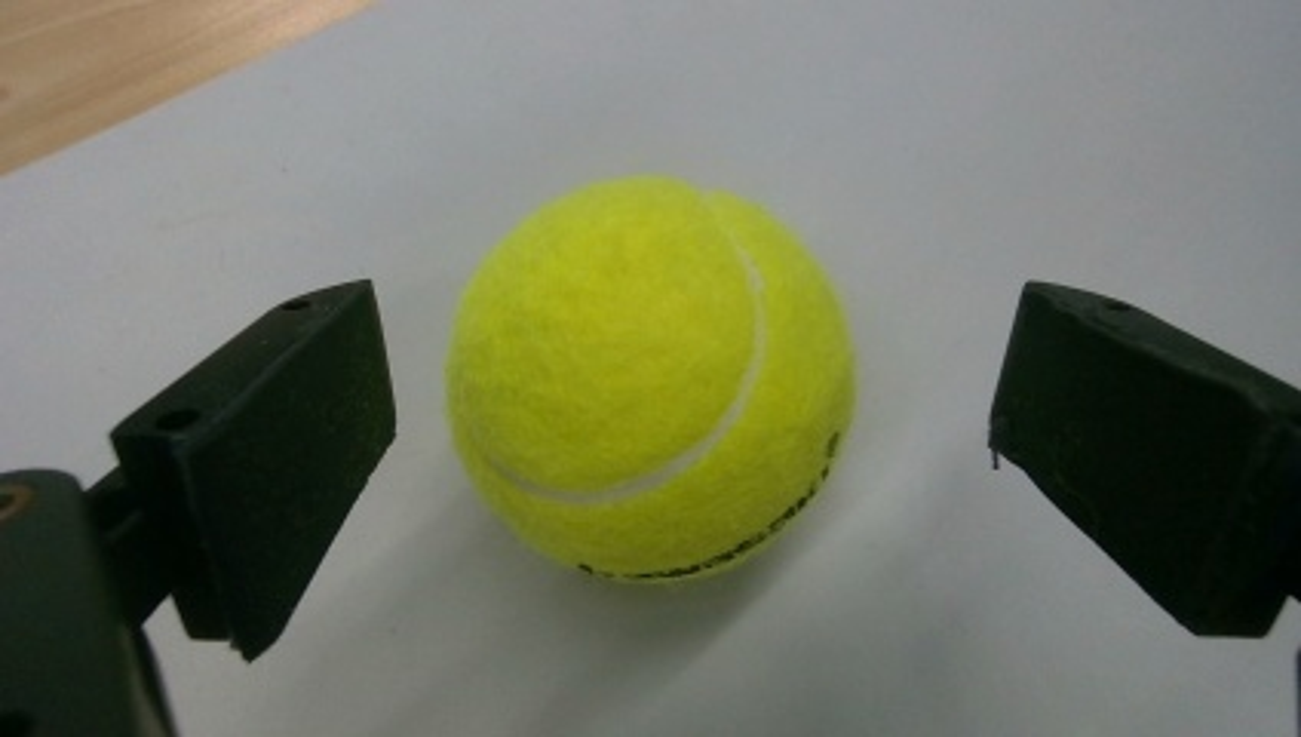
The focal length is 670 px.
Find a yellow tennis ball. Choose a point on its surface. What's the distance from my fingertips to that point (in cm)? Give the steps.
Where the fingertips would meet: at (679, 339), depth ≈ 10.8 cm
Yellow tennis ball: at (652, 357), depth ≈ 8.1 cm
Forward = object depth - fingertip depth = 8.1 - 10.8 = -2.7 cm
Right of the fingertips ≈ -0.4 cm
Down from the fingertips ≈ 0.3 cm
Distance = √(forward² + right² + down²) = √((-2.7)² + (-0.4)² + 0.3²) = 2.7 cm
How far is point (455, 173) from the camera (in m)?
0.17
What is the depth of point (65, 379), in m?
0.14
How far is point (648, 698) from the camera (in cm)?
12.3
